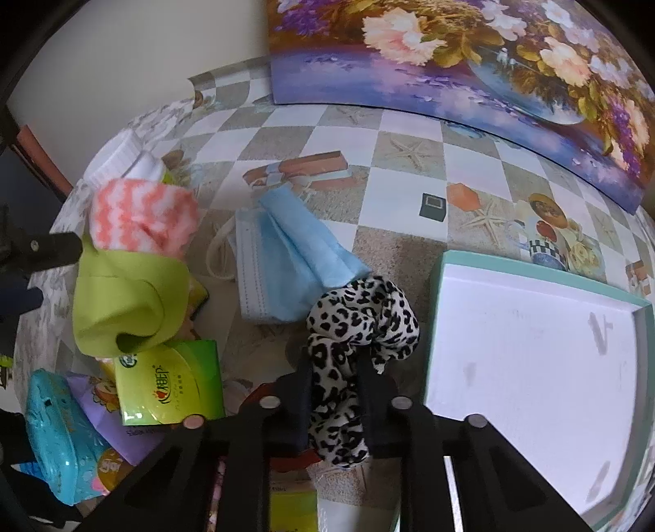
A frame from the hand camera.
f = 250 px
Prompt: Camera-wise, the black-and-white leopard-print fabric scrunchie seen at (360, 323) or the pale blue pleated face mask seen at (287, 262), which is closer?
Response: The black-and-white leopard-print fabric scrunchie.

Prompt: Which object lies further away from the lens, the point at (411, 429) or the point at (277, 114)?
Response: The point at (277, 114).

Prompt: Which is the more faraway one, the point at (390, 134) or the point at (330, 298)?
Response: The point at (390, 134).

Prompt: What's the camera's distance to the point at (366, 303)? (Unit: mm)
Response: ~123 mm.

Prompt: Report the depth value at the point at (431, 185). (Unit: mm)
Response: ~185 mm.

